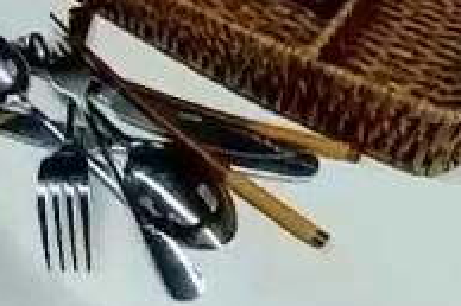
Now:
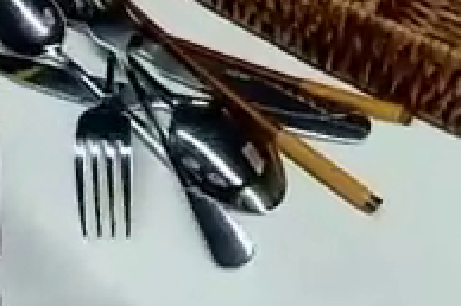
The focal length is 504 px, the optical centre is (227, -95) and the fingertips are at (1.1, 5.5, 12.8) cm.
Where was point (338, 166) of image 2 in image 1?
[286, 204]
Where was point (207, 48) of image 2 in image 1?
[162, 93]
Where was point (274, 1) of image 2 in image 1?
[224, 46]
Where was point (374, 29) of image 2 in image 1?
[316, 74]
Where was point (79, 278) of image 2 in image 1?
out of view
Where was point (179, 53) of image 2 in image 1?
[135, 98]
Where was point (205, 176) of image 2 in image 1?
[162, 214]
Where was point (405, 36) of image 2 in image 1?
[346, 80]
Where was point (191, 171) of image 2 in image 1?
[147, 210]
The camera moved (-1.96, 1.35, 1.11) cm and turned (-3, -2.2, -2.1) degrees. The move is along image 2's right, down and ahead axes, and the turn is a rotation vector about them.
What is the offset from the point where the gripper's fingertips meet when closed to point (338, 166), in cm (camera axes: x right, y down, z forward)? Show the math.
Same point in image 1: (286, 204)
Lens distortion: too large to triangulate
Depth ≈ 21.0 cm
Right of the camera ≈ 5.2 cm
Down from the camera ≈ 12.3 cm
From the fingertips = (right, down, depth) - fingertips = (5.2, 12.3, 21.0) - (1.1, 5.5, 12.8) = (4.1, 6.8, 8.2) cm
Between the fingers? no
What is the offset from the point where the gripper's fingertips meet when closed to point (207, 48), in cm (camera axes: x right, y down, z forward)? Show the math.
Same point in image 1: (162, 93)
Lens distortion: too large to triangulate
Depth ≈ 27.6 cm
Right of the camera ≈ -1.1 cm
Down from the camera ≈ 8.1 cm
From the fingertips = (right, down, depth) - fingertips = (-1.1, 8.1, 27.6) - (1.1, 5.5, 12.8) = (-2.2, 2.6, 14.8) cm
Between the fingers? no
